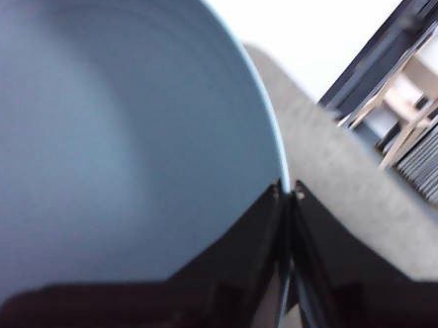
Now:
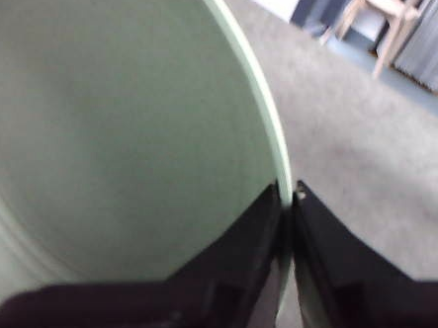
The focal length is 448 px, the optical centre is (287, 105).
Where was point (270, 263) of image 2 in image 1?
on the gripper
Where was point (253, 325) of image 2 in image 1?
on the gripper
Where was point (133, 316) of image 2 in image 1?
on the gripper
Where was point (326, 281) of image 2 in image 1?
on the gripper
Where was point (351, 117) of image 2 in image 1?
[370, 213]
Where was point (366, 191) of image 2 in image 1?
hidden
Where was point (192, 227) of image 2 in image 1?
hidden
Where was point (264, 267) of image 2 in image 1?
on the gripper
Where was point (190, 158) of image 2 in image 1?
hidden
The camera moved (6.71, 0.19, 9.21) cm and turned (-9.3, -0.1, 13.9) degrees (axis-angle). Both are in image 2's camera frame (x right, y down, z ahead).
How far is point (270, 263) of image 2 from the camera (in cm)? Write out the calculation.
In image 1: it moves with the camera, so can't triangulate
Depth by eye ≈ 10.1 cm
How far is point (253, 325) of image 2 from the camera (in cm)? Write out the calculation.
In image 1: it moves with the camera, so can't triangulate
Depth by eye ≈ 8.4 cm
